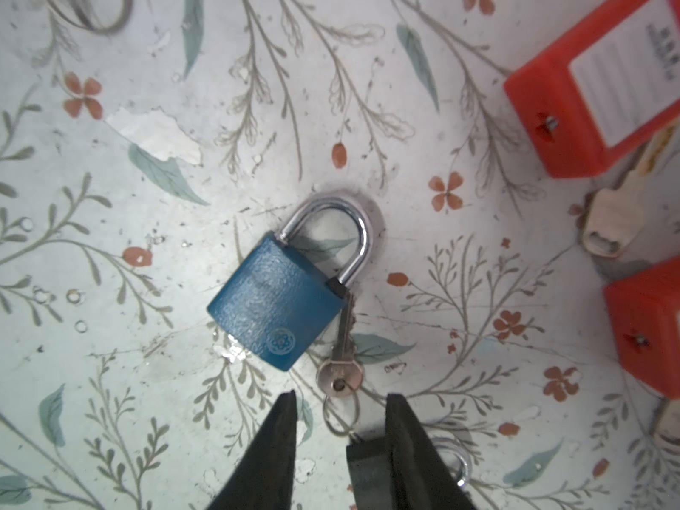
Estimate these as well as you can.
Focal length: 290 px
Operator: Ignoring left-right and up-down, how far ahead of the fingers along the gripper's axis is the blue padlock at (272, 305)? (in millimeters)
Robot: 18 mm
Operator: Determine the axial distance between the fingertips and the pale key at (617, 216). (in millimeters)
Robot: 40 mm
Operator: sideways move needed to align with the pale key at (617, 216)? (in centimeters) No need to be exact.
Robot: right by 11 cm
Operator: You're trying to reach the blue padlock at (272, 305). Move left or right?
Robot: left
